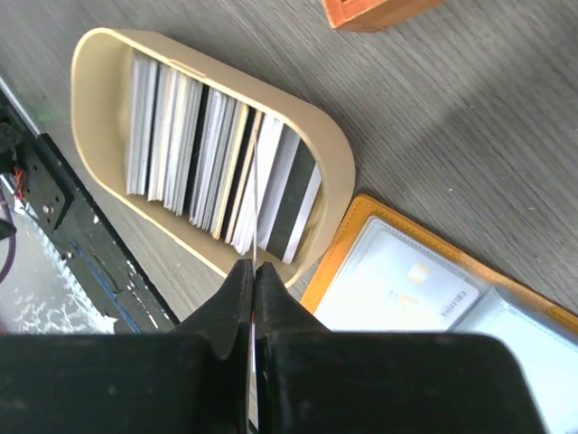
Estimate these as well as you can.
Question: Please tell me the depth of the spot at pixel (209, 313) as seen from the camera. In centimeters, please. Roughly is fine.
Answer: Approx. 9 centimeters.

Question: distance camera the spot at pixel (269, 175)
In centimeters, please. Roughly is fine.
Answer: Approx. 21 centimeters.

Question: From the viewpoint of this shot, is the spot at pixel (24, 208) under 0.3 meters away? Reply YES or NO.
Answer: NO.

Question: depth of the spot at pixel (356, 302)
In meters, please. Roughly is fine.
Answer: Approx. 0.22 meters.

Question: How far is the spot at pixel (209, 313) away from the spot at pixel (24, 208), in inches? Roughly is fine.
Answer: Approx. 17 inches.

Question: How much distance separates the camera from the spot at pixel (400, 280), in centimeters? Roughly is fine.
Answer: Approx. 21 centimeters.

